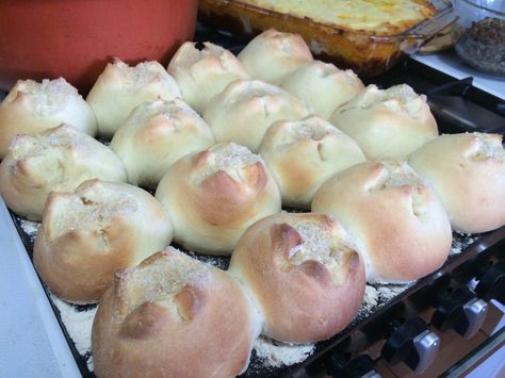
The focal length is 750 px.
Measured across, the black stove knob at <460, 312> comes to 0.037 m.
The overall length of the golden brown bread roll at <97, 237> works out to 0.087 m.
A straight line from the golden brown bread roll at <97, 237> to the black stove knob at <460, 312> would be 0.243 m long.
